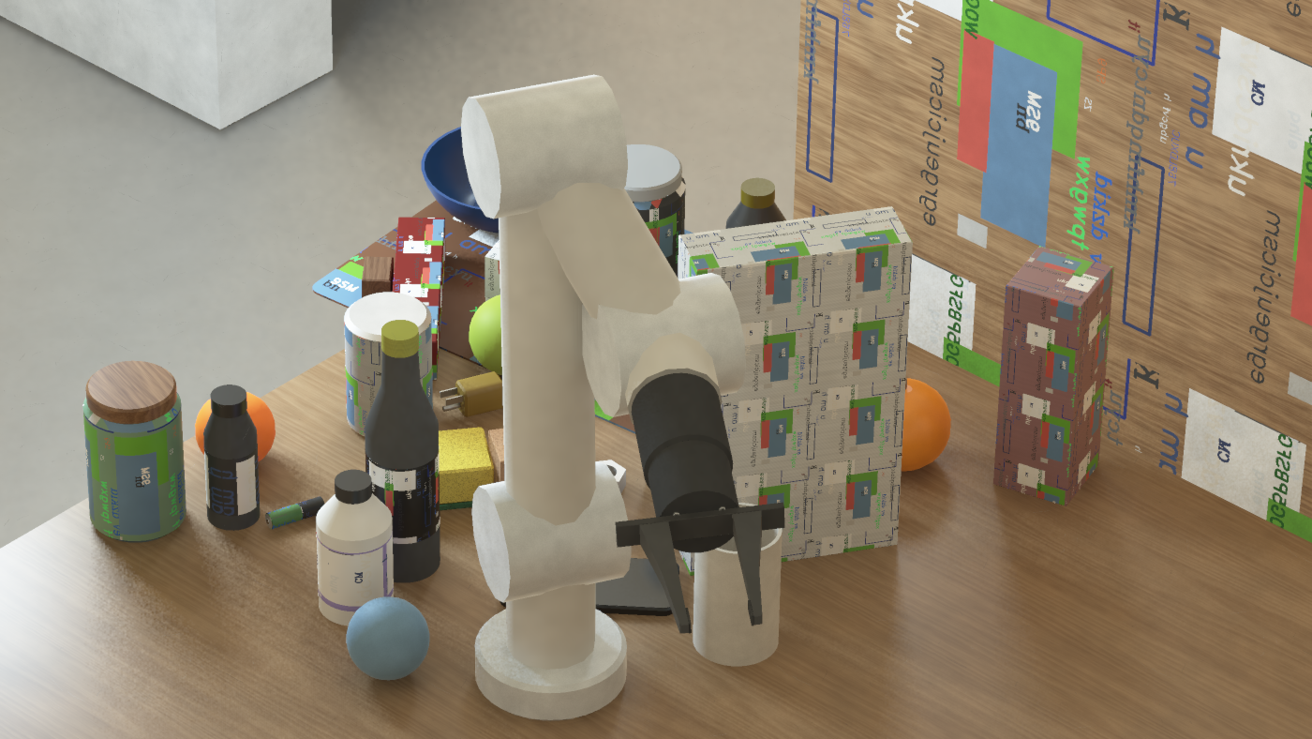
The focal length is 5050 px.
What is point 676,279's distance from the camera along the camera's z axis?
382.3cm

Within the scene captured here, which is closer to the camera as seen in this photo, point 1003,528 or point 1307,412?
point 1003,528

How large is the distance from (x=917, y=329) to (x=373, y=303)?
0.752 m

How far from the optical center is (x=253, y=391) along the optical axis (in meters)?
5.520

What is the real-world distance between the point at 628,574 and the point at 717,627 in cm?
13.2

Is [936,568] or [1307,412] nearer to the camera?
[936,568]

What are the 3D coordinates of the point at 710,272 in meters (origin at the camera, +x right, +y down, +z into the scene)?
(0.043, -0.077, 4.008)

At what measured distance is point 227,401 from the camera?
4.159 meters

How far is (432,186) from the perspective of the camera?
4566 millimetres

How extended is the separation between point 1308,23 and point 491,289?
75.0cm

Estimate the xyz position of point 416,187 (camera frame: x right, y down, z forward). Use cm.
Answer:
(-27.8, -21.2, 586.7)

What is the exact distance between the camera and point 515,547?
392.3 centimetres

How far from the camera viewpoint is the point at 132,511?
417.7 cm

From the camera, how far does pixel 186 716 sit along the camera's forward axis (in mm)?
4013

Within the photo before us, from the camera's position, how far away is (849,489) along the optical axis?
4.167 metres

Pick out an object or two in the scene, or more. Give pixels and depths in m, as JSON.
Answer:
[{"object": "mug", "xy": [728, 603], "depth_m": 4.041}, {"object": "bottle", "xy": [231, 460], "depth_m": 4.178}]

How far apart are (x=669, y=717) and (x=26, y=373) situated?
169.8 centimetres
